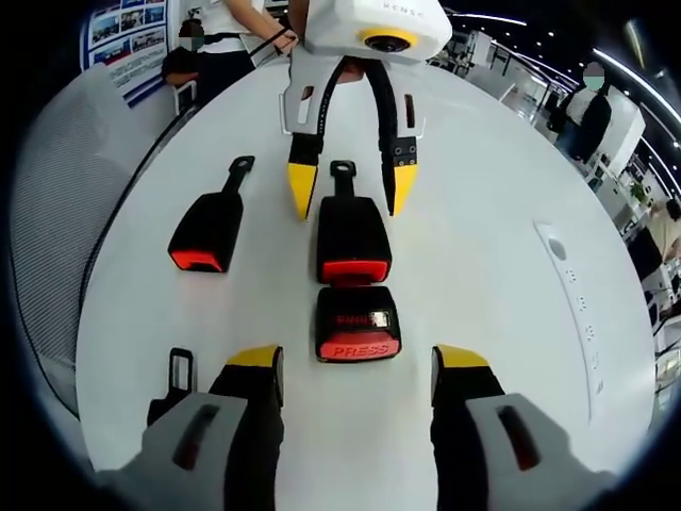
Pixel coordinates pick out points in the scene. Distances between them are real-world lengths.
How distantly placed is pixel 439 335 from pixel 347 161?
203mm

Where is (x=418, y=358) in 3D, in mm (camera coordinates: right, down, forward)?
(48, 70, 136)

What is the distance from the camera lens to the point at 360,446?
0.332 feet

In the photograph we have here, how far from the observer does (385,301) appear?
0.424ft

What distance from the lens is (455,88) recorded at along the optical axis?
648 mm

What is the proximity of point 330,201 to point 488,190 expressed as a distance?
0.223m

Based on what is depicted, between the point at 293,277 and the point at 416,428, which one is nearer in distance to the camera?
the point at 416,428

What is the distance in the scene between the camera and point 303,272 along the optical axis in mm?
166

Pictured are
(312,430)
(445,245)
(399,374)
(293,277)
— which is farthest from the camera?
(445,245)

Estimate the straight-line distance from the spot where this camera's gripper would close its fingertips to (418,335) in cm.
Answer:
5.0

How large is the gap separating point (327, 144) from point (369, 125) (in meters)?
0.096

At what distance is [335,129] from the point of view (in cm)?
29.6

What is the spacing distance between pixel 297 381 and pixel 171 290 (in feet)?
0.413

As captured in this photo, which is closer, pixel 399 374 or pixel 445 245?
pixel 399 374

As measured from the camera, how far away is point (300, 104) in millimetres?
124

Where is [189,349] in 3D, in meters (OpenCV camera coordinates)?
(-0.112, 0.068, 0.122)

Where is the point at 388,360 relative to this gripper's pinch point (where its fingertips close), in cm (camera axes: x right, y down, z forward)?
(2.3, 0.8, 1.0)

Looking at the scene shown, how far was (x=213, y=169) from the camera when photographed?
0.229 m

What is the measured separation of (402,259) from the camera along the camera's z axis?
0.180 metres

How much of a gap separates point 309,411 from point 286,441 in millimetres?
26

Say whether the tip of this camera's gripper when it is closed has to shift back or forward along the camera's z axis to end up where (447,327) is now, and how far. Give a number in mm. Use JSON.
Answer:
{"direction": "forward", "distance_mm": 24}

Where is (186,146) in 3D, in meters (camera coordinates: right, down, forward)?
(-0.257, -0.173, 0.264)

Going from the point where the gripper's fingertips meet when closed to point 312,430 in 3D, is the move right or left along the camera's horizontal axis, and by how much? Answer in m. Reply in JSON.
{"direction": "left", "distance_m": 0.025}

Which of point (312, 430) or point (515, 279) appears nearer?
point (312, 430)

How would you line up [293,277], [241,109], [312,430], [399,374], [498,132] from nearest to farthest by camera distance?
[312,430]
[399,374]
[293,277]
[241,109]
[498,132]

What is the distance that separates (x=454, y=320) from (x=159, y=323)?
0.233m

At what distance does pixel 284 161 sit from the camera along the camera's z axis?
24.2 centimetres
